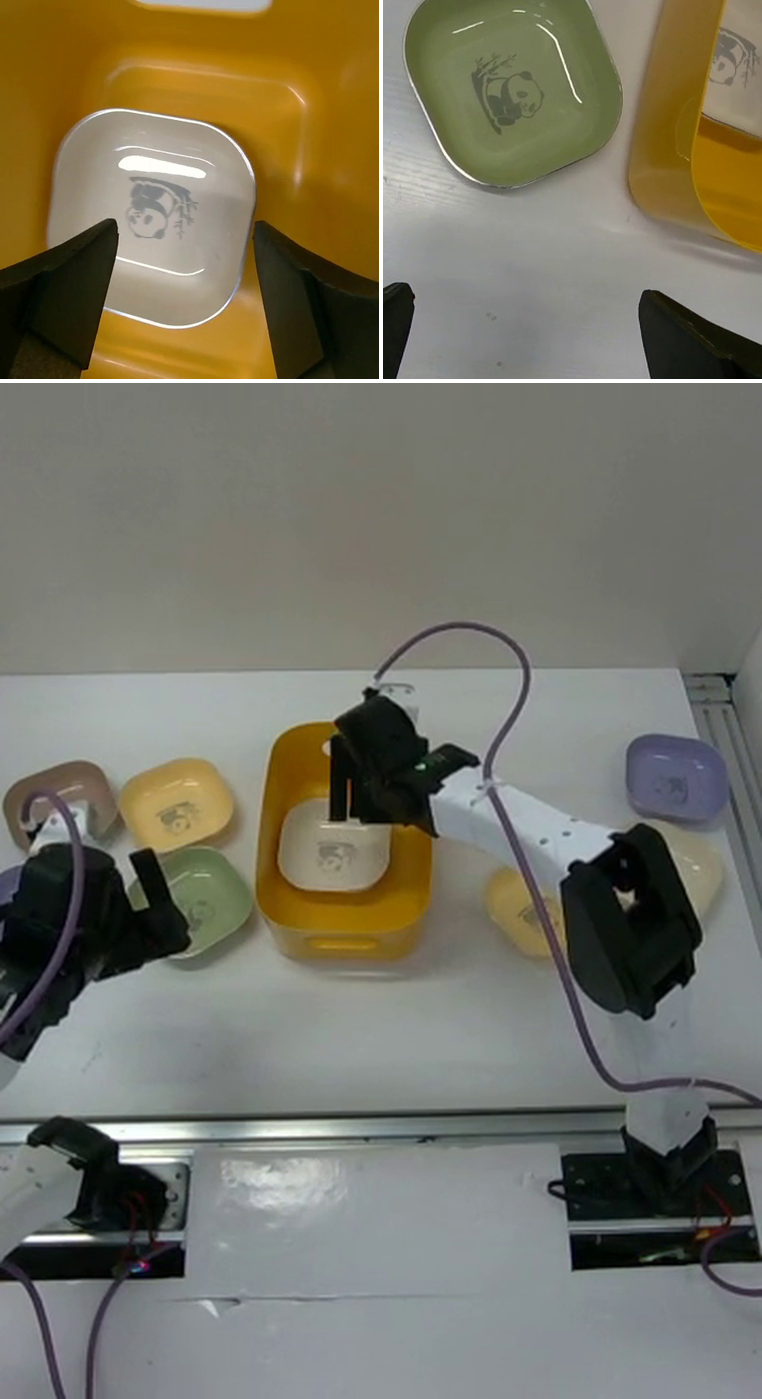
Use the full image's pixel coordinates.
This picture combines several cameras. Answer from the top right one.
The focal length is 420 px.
the green plate near (510, 83) sideways correction (cm):
left by 2
end effector approach distance the green plate near (510, 83) (cm):
22
